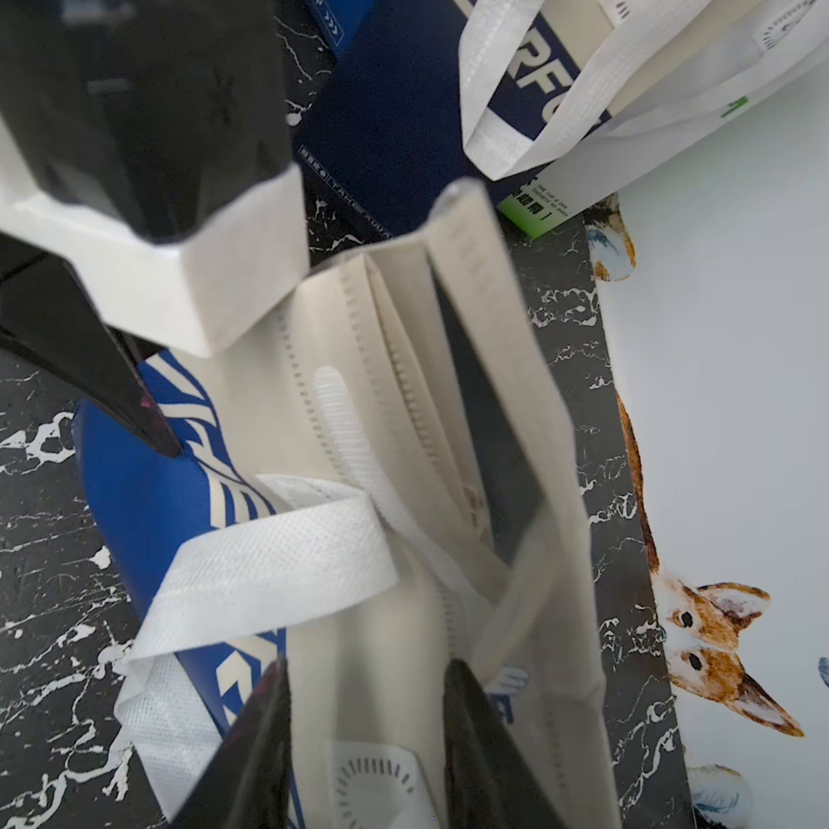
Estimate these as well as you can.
Question: Looking at the image, how far left or right of the fingertips is the white handle at pixel [783, 61]? Measure in inches. Count left as positive.
Answer: -9.4

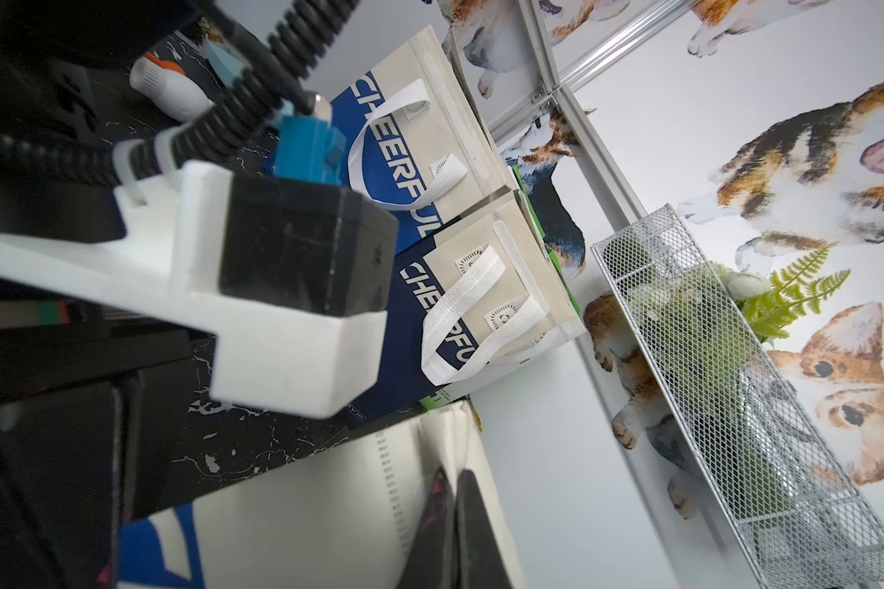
Question: Looking at the image, how far left or right of the fingertips is the bag at pixel [424, 162]? Measure in inches. Use signs: + is left.
Answer: +1.6

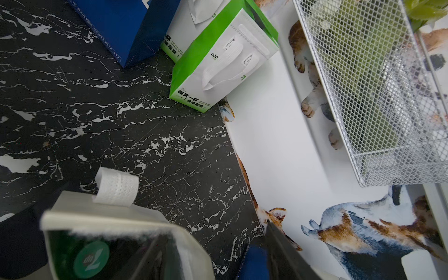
Question: Looking at the image, how far left or right of the fingertips is the bag at pixel [234, 46]? Measure in inches. Use signs: + is left.
Answer: -1.1

